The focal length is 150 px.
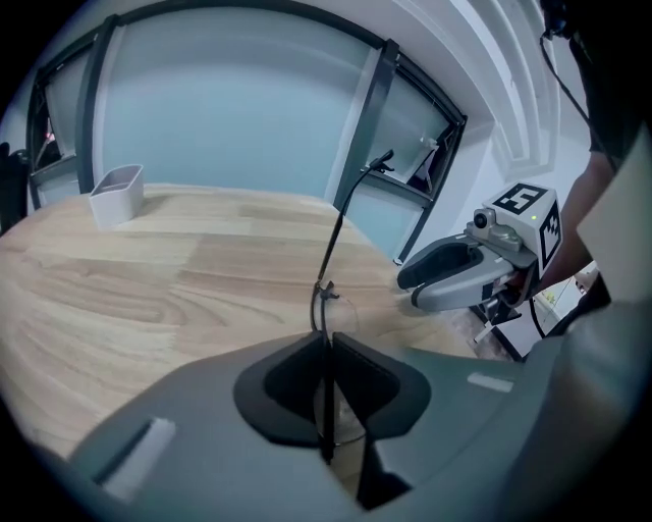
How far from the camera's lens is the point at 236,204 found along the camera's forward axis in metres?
0.322

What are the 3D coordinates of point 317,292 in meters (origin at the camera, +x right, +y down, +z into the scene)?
(-0.010, 0.037, 0.169)

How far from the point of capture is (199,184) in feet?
2.211

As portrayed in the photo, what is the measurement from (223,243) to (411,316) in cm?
26.9

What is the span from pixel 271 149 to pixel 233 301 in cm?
90.9

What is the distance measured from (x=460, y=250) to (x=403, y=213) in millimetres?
1300

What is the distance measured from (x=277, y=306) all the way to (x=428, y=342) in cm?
17.1

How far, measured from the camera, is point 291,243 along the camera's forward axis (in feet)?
0.795

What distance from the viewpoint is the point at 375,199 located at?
1101 millimetres

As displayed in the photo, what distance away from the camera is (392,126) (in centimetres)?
90.2

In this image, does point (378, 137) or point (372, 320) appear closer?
point (372, 320)

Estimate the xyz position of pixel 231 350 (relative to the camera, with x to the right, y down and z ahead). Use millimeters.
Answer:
(-70, 67, 93)

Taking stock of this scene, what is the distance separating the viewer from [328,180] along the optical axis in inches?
37.39

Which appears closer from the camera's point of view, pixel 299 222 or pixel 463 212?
pixel 299 222

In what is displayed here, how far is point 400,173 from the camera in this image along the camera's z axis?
123.6 centimetres

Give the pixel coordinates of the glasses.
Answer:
(324, 299)

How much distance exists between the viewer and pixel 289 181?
87.5 cm

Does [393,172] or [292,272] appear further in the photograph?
[393,172]
